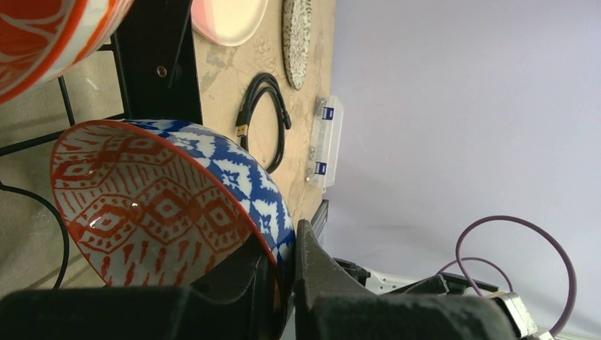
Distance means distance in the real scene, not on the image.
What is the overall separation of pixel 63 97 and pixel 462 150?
86.1 cm

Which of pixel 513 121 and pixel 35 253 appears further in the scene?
pixel 513 121

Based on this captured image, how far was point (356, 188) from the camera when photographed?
0.942 m

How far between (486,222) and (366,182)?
34.4cm

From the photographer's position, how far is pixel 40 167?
0.158m

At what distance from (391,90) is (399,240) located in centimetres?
44.4

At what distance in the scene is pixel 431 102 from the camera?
2.664 ft

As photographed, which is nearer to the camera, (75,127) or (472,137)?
(75,127)

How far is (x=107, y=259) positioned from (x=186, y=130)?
0.095 m

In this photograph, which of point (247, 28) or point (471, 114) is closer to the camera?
point (247, 28)

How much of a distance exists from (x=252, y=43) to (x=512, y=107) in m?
0.702

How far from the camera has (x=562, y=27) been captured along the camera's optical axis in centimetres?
68.8

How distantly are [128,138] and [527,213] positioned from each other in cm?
97.1

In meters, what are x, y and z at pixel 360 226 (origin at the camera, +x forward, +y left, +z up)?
(0.975, -0.186, -0.176)

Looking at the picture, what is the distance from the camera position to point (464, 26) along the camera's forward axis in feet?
2.435

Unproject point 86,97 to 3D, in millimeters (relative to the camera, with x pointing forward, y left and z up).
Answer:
(177, 121, 41)

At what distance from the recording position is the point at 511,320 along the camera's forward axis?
1.042ft

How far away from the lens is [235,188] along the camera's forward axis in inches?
3.87

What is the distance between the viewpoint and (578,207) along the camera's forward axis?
2.553 ft

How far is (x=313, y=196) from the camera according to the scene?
2.605 feet

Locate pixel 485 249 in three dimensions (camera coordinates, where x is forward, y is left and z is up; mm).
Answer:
(879, -525, -225)

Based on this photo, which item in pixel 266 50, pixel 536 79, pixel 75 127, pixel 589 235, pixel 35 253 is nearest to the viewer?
pixel 75 127

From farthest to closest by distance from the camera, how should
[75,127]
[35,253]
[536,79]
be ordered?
[536,79] → [35,253] → [75,127]
